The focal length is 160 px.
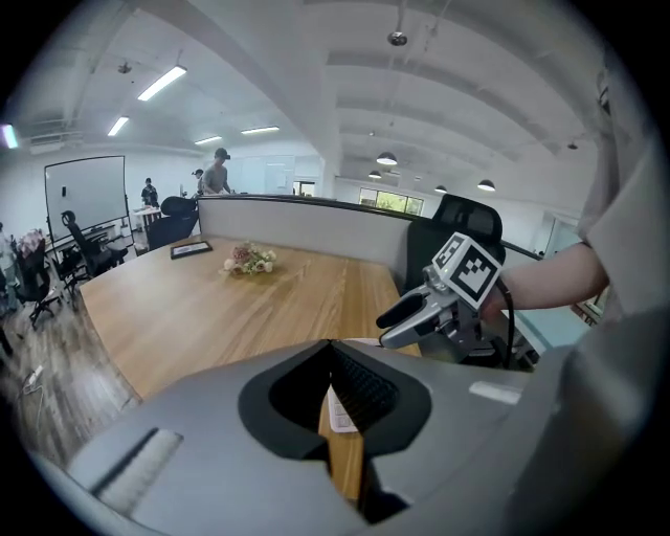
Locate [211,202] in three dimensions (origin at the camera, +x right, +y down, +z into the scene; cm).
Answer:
(-77.7, -40.9, 82.5)

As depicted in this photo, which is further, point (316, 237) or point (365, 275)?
point (316, 237)

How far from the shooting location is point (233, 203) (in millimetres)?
812

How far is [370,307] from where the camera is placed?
465 millimetres

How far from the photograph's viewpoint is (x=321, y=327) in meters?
0.369

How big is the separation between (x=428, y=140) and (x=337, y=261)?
5.693 metres

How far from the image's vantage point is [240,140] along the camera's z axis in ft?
13.449

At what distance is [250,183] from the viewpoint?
4.728m

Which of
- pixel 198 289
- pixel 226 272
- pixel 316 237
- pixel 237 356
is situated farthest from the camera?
pixel 316 237

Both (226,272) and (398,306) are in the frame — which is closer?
(398,306)

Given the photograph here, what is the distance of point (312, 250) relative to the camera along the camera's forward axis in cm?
85.3

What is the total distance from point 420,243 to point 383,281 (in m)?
0.275

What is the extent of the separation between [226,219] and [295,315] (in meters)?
0.845

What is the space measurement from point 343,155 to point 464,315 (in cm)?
647.4

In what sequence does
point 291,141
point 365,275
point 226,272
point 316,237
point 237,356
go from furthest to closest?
point 291,141, point 316,237, point 365,275, point 226,272, point 237,356

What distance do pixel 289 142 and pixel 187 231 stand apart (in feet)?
16.266

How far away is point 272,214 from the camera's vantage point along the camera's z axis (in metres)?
0.808

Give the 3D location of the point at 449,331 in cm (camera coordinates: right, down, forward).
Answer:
(16.8, 9.5, 18.8)

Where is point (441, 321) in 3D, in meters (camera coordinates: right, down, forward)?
(0.148, 0.077, 0.185)

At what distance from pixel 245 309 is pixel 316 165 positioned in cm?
554.9

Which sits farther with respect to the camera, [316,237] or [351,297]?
[316,237]

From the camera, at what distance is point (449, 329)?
18.7cm

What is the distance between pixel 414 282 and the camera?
2.414ft
